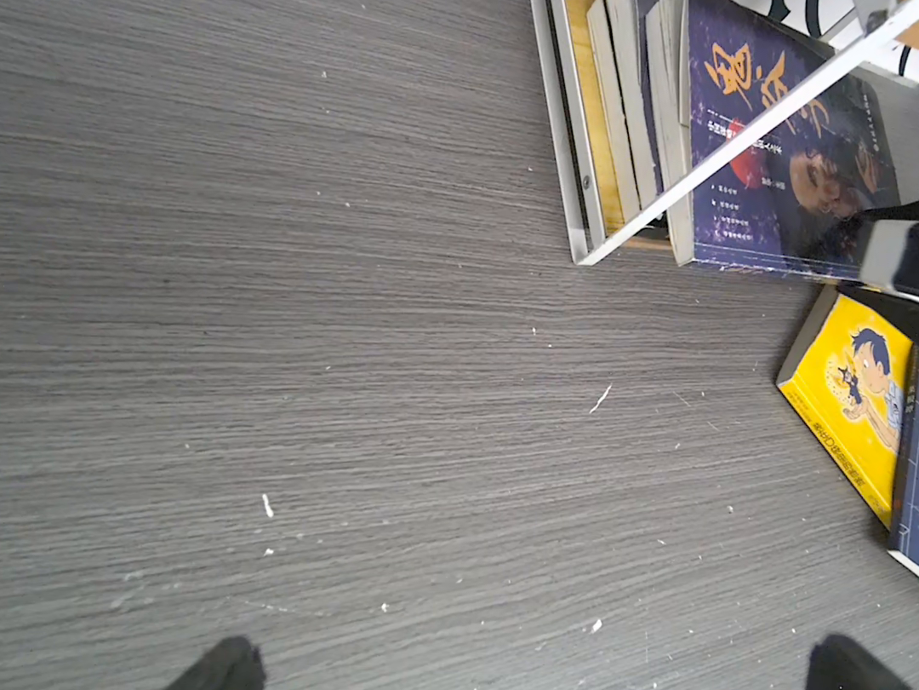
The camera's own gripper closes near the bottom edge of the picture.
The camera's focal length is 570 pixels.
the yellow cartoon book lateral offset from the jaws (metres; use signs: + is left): -0.240
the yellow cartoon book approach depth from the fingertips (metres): 0.312
